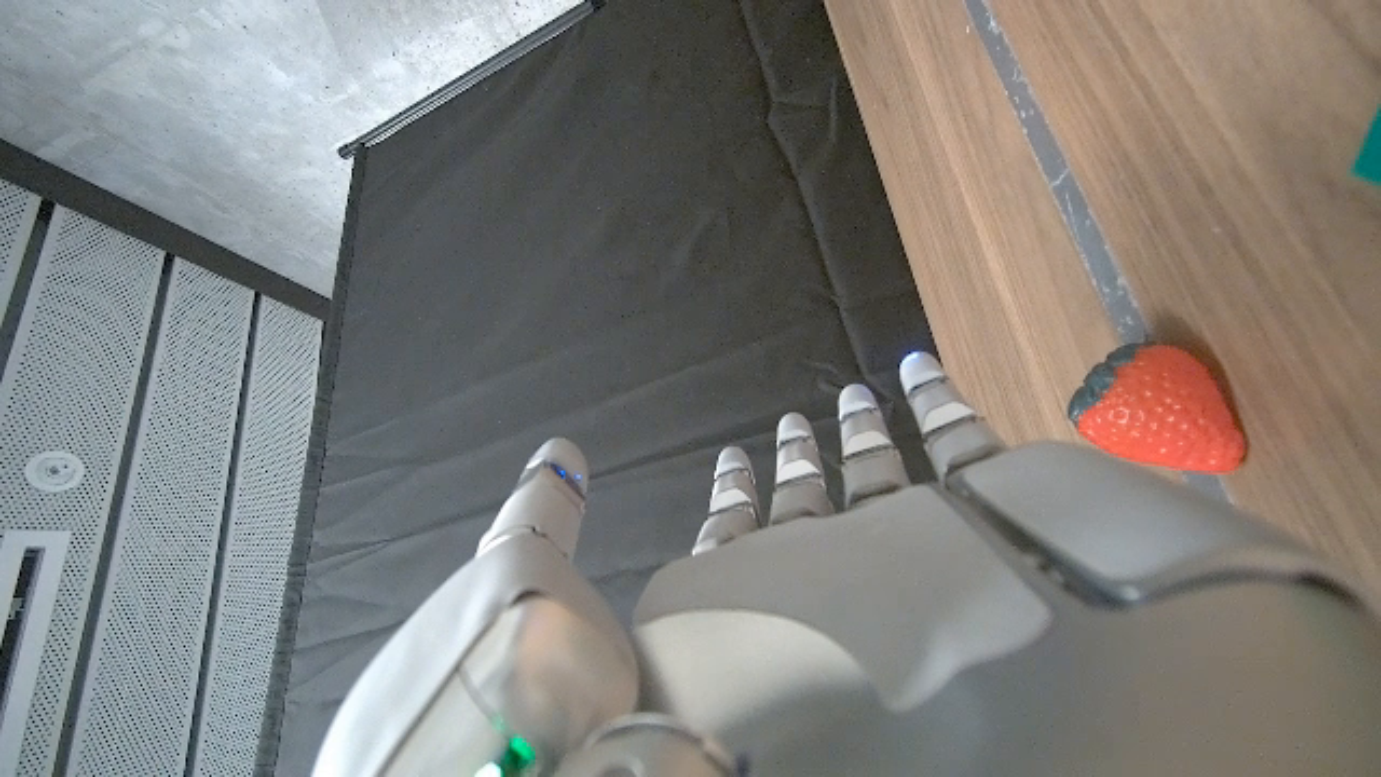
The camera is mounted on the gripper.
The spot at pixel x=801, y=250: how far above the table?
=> 0.103 m
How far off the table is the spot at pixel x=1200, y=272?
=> 0.000 m
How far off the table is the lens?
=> 0.145 m
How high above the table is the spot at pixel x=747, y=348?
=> 0.186 m
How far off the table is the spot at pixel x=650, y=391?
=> 0.306 m
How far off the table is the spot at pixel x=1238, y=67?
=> 0.000 m
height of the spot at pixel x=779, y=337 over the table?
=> 0.148 m
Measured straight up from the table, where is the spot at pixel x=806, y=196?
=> 0.082 m
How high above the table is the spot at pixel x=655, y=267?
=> 0.281 m
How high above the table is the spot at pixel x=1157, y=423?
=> 0.025 m
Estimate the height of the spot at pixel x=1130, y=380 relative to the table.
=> 0.029 m
